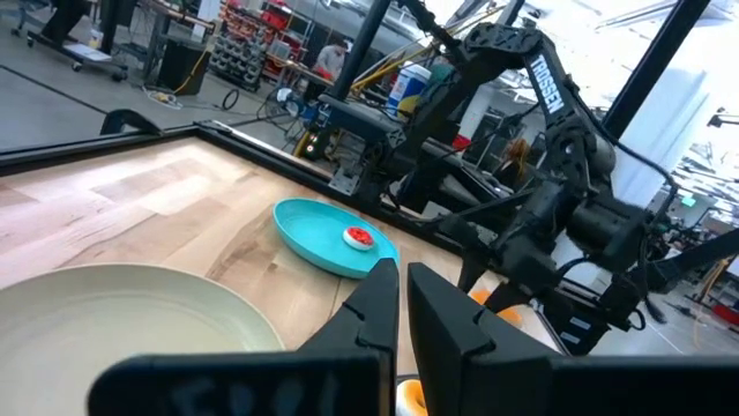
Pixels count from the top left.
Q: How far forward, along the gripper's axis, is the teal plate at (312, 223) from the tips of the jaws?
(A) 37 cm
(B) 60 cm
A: A
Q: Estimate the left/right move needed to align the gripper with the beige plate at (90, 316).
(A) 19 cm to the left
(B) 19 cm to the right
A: A
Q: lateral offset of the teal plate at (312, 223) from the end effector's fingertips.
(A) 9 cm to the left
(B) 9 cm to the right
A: A
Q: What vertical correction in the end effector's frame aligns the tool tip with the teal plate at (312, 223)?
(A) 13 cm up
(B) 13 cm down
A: B
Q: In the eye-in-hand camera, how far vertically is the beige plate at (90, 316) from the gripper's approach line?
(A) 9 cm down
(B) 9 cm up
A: A
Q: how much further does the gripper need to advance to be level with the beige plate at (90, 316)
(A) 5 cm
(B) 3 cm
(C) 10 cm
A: C
